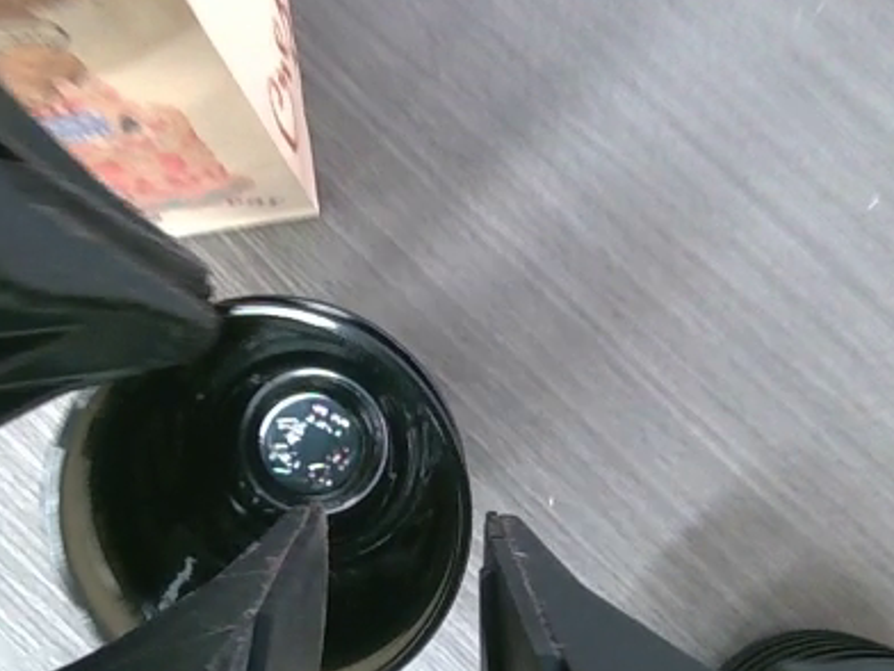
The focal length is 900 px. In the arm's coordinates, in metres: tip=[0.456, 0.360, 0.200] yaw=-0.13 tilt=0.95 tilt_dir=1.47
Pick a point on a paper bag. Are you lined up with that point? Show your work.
Paper bag: pixel (124, 3)
Where the gripper would land if lowered straight down: (418, 522)
Offset right in the picture ≈ -0.059 m
Offset up in the picture ≈ 0.105 m
Picture right, in the arm's axes = (cos(yaw), sin(yaw)) = (cos(-0.13), sin(-0.13)) = (0.992, -0.130)
Picture up, in the arm's axes = (-sin(yaw), cos(yaw)) = (0.130, 0.992)
Move = offset right * picture right + offset up * picture up = -0.059 * (0.992, -0.130) + 0.105 * (0.130, 0.992) = (-0.045, 0.112) m
Target = tip + move = (0.456, 0.360) + (-0.045, 0.112) = (0.411, 0.472) m
Length of the move = sqrt((-0.045)^2 + 0.112^2) = 0.121 m
Lined up (within 0.02 m)? 0.121 >= 0.02, so no
